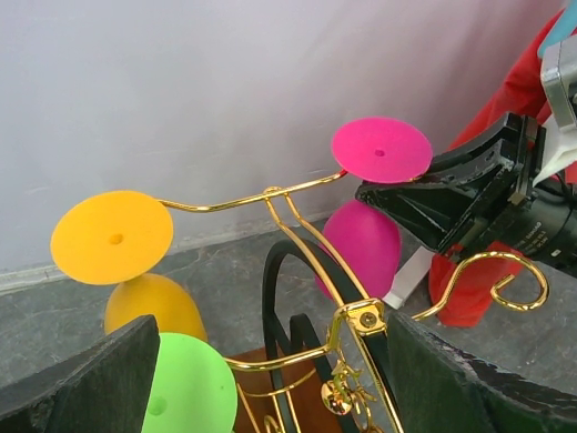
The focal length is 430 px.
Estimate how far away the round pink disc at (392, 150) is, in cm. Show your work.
True span ≈ 7.4 cm
Edges: (332, 150), (432, 150)
Span in pixels = 432 - 332 = 100 px
Depth = focal length · true span / span in pixels = 430 · 7.4 / 100 = 31.8 cm
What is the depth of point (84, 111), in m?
0.411
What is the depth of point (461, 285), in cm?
49.6
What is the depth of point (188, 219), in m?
0.564
